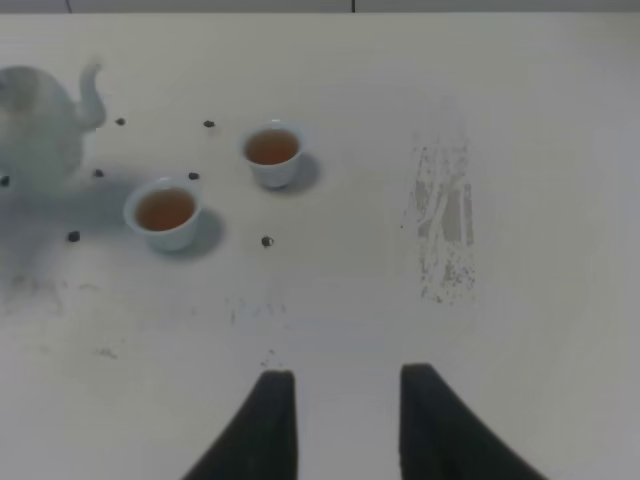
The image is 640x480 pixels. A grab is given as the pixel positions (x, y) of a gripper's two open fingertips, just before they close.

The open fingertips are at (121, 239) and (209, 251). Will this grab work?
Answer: Yes

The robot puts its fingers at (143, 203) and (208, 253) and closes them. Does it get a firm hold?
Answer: Yes

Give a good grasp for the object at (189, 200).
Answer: [[121, 246], [220, 213]]

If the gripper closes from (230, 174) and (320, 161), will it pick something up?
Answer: Yes

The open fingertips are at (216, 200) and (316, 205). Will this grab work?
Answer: No

